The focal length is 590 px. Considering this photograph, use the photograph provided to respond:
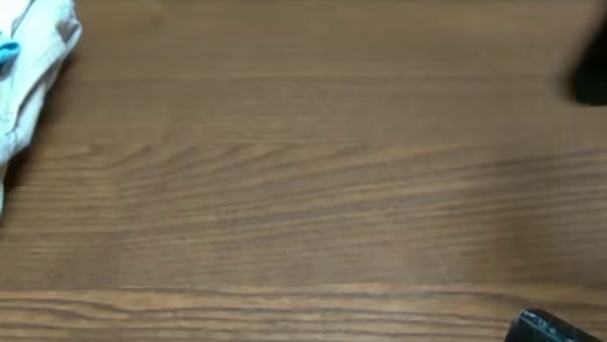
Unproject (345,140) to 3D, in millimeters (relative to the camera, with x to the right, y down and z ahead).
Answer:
(27, -22, 407)

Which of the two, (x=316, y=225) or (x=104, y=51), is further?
(x=104, y=51)

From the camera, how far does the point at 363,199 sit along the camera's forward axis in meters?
0.360

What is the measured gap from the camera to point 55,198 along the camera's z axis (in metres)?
0.338

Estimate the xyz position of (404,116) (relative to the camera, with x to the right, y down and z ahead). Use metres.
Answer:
(0.071, -0.040, 0.435)

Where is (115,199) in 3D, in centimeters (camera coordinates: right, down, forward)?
(-11.2, 1.7, 34.1)

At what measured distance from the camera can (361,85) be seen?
0.464m

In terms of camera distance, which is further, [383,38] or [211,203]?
[383,38]

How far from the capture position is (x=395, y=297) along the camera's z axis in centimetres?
30.4

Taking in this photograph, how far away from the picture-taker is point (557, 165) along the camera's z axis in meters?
0.400

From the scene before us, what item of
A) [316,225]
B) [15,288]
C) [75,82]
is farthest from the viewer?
[75,82]

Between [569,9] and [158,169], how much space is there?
457 millimetres

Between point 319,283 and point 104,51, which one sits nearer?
point 319,283

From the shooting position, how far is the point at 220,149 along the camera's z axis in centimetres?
38.8

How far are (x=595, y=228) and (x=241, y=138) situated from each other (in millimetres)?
217

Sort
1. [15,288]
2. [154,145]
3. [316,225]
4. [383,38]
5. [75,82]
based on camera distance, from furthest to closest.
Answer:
[383,38] > [75,82] > [154,145] > [316,225] > [15,288]

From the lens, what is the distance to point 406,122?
42.9 cm

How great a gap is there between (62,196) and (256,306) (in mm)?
139

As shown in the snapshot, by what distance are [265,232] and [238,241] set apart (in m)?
0.017

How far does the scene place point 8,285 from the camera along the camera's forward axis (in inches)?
11.25

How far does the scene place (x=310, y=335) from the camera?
282mm

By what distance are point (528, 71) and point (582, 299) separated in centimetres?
23.9

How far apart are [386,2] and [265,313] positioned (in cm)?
40.3
